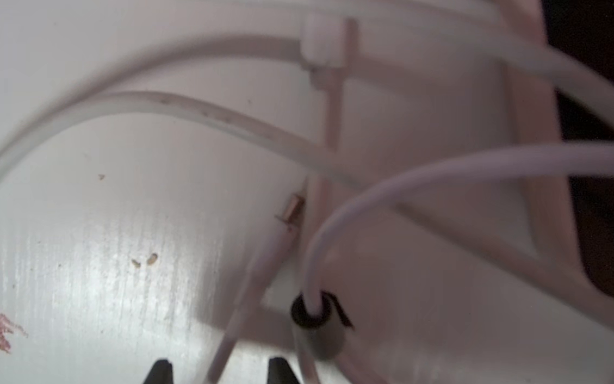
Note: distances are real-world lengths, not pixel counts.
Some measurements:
Point (284, 283) to point (515, 115), how far? 7 centimetres
Check: point (133, 307) nearer than 22 centimetres to camera? Return a boolean. true
What's the depth to point (0, 118)? 9 centimetres
what depth is point (81, 84) at 9 centimetres
